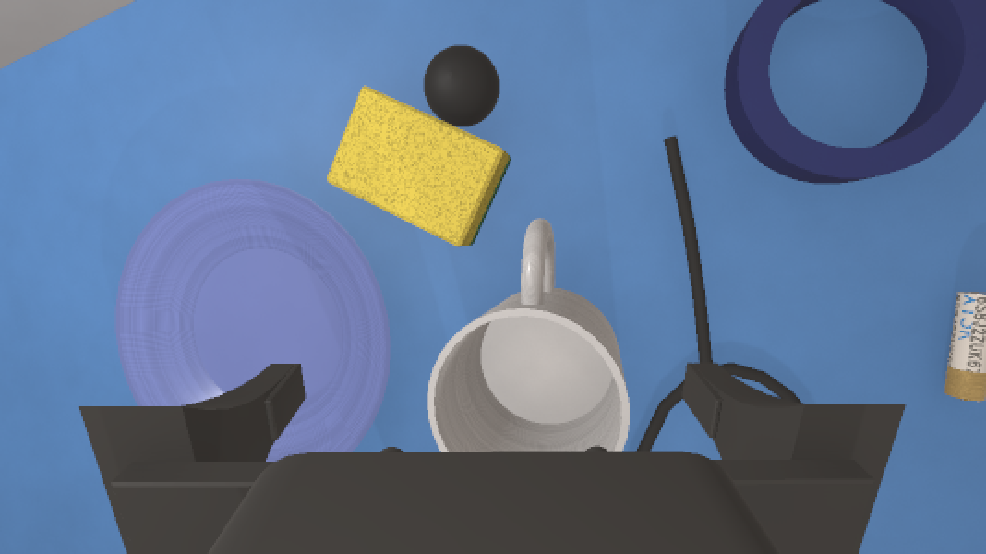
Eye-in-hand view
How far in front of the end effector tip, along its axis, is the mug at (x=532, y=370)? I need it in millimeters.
129 mm
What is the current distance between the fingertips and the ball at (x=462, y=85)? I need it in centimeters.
16.1 cm
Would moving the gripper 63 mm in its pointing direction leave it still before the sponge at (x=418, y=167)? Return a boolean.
true
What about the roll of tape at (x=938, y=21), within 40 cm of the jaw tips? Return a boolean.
true
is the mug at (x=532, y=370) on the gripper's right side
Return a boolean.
true
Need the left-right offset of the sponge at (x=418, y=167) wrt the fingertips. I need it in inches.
left 1.6 in
